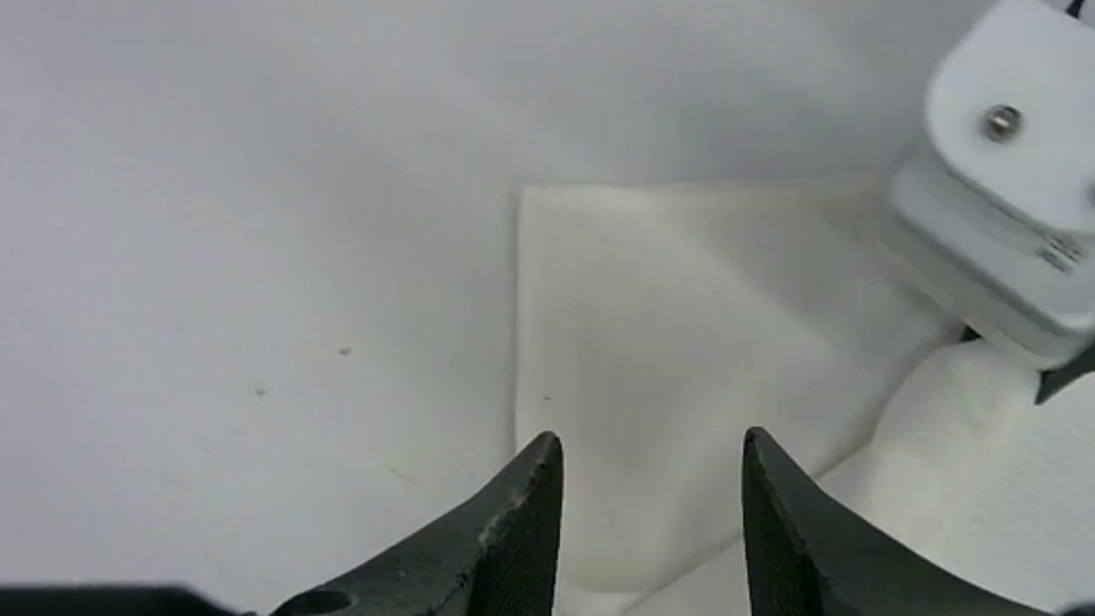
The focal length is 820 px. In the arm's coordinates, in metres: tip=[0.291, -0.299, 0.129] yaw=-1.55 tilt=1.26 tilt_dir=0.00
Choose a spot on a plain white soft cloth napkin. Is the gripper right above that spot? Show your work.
Plain white soft cloth napkin: at (692, 317)
Going straight down, the gripper lands at: (623, 545)
Offset right in the picture: about 0.023 m
Offset up in the picture: about 0.079 m
Picture right, in the arm's axes = (cos(yaw), sin(yaw)) = (cos(-1.55), sin(-1.55)) = (0.021, -1.000)
Picture up, in the arm's axes = (-sin(yaw), cos(yaw)) = (1.000, 0.021)
Move = offset right * picture right + offset up * picture up = 0.023 * (0.021, -1.000) + 0.079 * (1.000, 0.021) = (0.079, -0.021) m
Goal = tip + move = (0.291, -0.299) + (0.079, -0.021) = (0.370, -0.320) m
Distance to move = sqrt(0.079^2 + (-0.021)^2) = 0.082 m
Lined up (within 0.02 m)? 0.082 >= 0.02, so no
